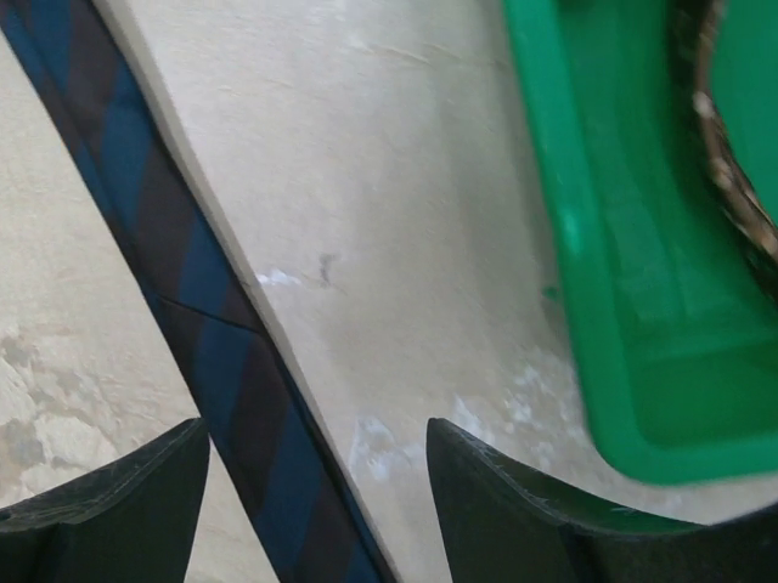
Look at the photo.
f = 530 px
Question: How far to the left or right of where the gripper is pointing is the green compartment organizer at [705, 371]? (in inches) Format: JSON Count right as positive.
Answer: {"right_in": 5}

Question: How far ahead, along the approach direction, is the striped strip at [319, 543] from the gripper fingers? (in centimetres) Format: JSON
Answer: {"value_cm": 1}

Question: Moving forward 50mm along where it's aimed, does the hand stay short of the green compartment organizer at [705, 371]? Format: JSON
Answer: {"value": false}

